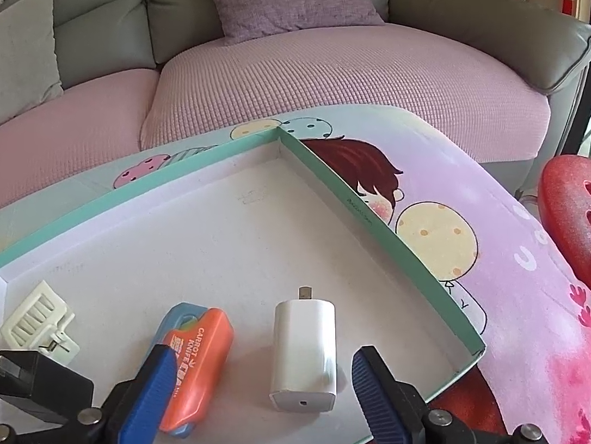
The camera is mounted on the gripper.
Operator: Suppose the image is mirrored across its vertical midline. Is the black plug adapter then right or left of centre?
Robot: right
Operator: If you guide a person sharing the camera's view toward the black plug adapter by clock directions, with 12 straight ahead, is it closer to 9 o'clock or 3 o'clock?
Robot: 9 o'clock
